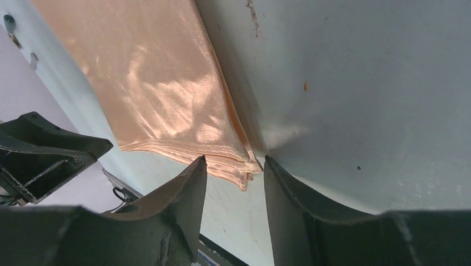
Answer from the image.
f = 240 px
(1) Gripper pointing at the cloth near column 136, row 42 with under 3.6 centimeters of offset from its axis?
Solution: no
(2) Along the direction of approach, how far does the cloth near column 136, row 42 lie ahead of the tips? A rough figure will do. Reply in plain English.
Solution: Ignoring sideways offset, the cloth near column 136, row 42 is ahead of the fingertips along the gripper's pointing direction by 8 centimeters.
